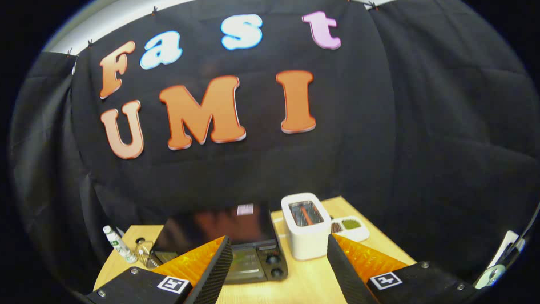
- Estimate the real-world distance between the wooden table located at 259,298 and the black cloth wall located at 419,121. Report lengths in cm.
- They're about 99.2 cm apart.
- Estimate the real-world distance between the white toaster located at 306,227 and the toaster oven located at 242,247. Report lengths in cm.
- They're about 17.7 cm apart.
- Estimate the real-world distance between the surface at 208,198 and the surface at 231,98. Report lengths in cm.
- They're about 51.3 cm apart.
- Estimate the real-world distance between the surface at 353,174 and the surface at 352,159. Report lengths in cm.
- They're about 8.9 cm apart.
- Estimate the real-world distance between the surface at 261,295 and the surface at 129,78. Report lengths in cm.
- They're about 110.7 cm apart.
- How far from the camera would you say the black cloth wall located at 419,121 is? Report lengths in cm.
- 65.6 cm, roughly.
